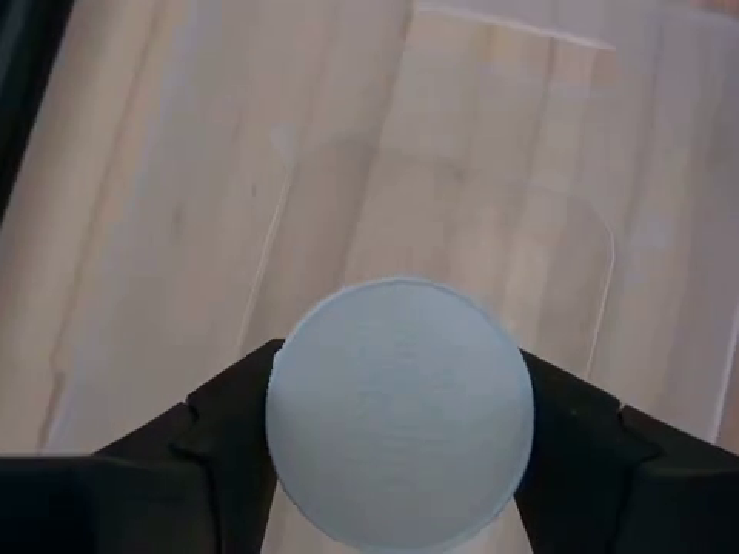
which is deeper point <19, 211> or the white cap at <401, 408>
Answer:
Point <19, 211>
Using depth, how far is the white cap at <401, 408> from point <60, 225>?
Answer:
Approximately 14.9 centimetres
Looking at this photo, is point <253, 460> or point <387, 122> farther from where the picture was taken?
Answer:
Point <387, 122>
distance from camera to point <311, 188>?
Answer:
Approximately 17.2 centimetres
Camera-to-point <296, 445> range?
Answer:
Approximately 7.9 centimetres
